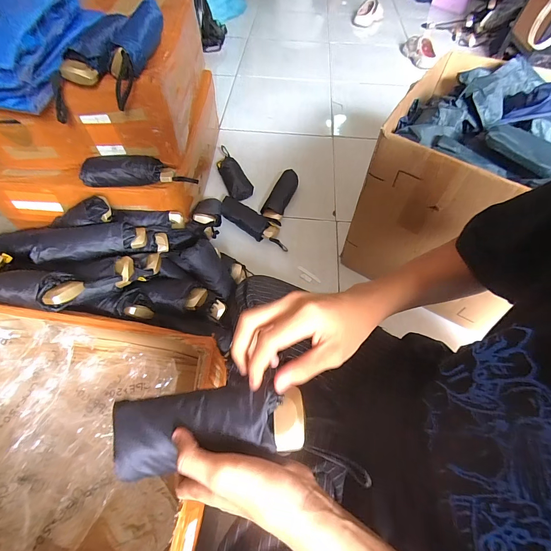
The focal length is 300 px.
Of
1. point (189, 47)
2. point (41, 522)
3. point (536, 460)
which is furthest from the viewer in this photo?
point (189, 47)

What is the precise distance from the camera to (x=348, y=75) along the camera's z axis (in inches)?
49.06

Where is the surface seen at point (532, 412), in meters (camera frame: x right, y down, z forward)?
(0.193, 0.102, 0.225)

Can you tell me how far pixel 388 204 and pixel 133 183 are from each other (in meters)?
0.48

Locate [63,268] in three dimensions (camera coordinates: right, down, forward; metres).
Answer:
(-0.353, -0.012, 0.500)

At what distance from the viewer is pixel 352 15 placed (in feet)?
5.33

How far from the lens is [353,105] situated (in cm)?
120.8

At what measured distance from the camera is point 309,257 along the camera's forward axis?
2.468 ft

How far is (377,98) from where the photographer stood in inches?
47.77

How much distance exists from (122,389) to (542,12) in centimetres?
164.6

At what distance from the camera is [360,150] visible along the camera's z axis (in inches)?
39.32

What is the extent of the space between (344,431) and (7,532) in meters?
0.50

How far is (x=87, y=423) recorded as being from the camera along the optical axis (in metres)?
0.52

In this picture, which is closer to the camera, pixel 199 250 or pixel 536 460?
pixel 536 460

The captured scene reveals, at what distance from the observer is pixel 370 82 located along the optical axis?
1.24 meters

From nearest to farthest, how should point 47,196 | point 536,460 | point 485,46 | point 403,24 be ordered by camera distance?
point 536,460 < point 47,196 < point 485,46 < point 403,24

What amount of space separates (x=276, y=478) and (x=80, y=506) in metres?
0.44

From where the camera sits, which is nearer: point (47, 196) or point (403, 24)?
point (47, 196)

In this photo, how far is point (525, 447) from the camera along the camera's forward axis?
23.0 cm

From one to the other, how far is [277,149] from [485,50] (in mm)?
1296

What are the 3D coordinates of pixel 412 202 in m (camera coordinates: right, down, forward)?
(0.232, -0.124, 0.509)

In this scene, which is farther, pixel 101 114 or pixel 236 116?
pixel 236 116

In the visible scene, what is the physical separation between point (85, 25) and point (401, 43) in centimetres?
147.6
